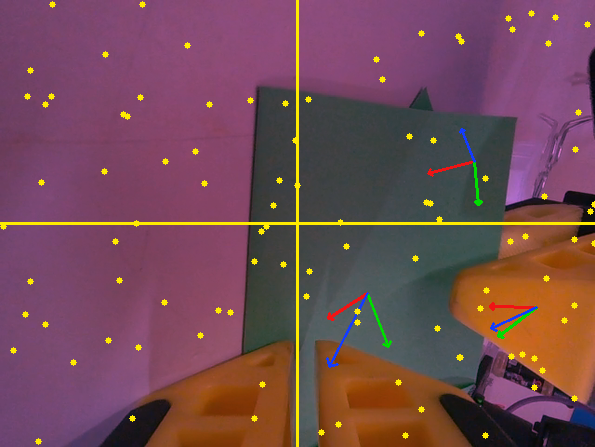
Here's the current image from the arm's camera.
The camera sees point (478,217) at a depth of 12.6 cm.
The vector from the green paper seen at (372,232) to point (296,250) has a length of 2.8 cm.
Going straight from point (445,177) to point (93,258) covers 10.1 cm.
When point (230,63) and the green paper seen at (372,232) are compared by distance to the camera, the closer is point (230,63).
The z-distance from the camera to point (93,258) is 5.2 cm.
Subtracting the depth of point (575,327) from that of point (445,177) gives 2.3 cm.
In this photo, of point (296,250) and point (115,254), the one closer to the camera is point (115,254).
